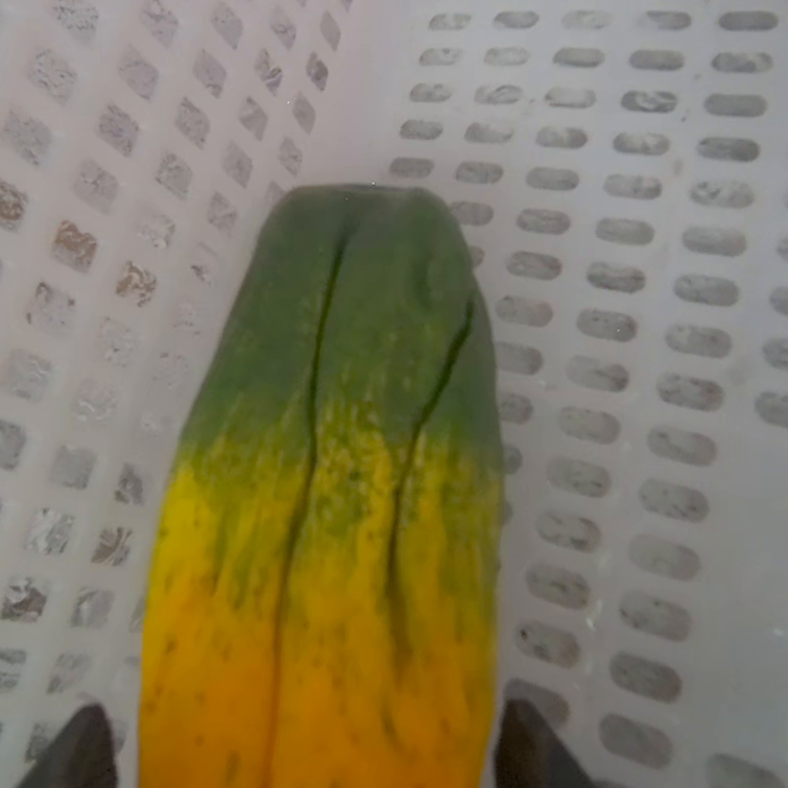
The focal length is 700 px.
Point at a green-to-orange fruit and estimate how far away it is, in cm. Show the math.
Pixel: (333, 491)
Endpoints: (149, 579), (496, 596)
Apparent size = √((496 − 149)² + (596 − 579)²) = 347 px
Physical size ≈ 5.0 cm
Distance from the camera = focal length × physical size / apparent size = 700 × 5.0 / 347 = 10.1 cm
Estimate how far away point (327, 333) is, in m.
0.110
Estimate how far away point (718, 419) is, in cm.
12.8
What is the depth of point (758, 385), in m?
0.127
